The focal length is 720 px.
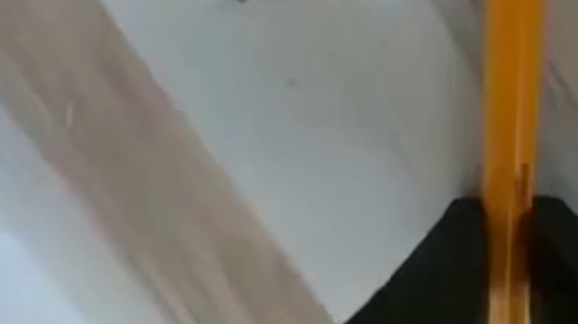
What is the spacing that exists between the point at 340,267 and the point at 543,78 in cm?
4.3

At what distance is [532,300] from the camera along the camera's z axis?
0.291 ft

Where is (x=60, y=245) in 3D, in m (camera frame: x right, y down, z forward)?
(-0.036, 0.013, 0.128)

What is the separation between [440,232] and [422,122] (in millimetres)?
15

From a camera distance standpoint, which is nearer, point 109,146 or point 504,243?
point 504,243

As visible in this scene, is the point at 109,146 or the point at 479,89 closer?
the point at 479,89

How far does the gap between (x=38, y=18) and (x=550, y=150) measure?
0.243ft

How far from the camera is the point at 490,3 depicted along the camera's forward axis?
3.29 inches

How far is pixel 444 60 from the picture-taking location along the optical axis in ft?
0.297

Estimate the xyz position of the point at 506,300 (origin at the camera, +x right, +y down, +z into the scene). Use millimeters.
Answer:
(30, 19, 97)

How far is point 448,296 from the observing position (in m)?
0.072

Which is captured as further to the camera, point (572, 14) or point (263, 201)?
point (263, 201)

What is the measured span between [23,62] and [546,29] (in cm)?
7.6

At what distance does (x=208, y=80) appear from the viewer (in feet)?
0.342

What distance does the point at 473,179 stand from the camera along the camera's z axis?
96mm

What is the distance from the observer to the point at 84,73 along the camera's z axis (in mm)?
111

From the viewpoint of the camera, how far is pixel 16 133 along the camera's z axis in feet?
0.395

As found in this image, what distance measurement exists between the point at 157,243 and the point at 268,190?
0.022 meters

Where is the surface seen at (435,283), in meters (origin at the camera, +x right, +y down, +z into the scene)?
(0.016, 0.013, 0.075)

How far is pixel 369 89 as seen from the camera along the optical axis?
0.096m
